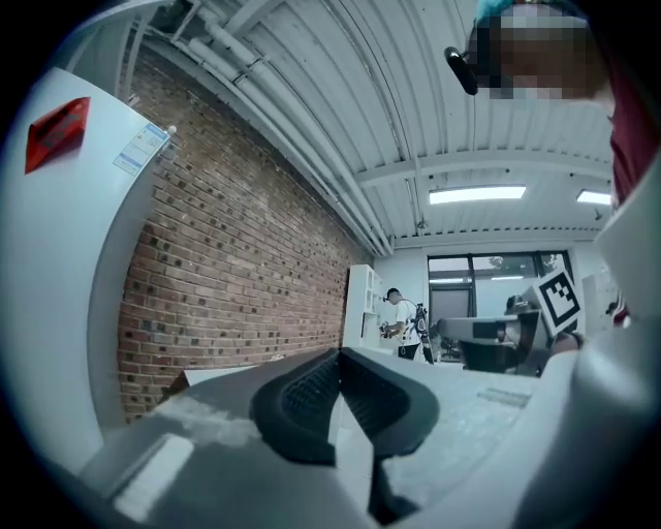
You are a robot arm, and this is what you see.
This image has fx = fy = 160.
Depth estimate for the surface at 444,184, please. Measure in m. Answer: 1.61 m
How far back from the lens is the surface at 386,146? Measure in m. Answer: 1.37 m
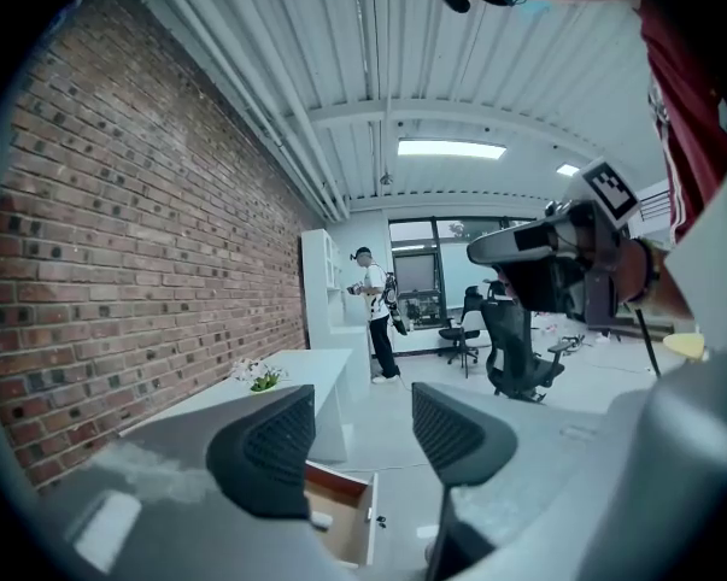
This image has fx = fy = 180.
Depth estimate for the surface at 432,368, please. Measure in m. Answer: 2.26 m
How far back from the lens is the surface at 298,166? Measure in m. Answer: 1.60 m
